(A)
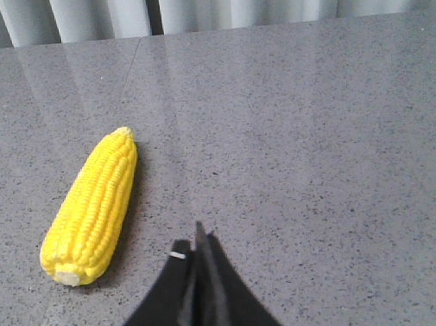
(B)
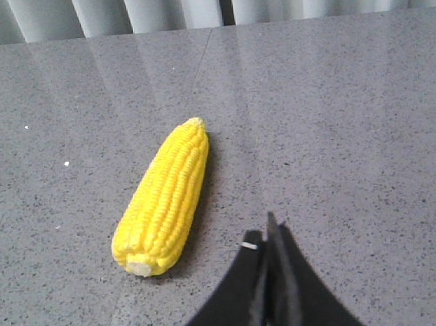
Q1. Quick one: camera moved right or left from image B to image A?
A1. right

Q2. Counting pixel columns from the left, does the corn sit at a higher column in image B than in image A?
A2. yes

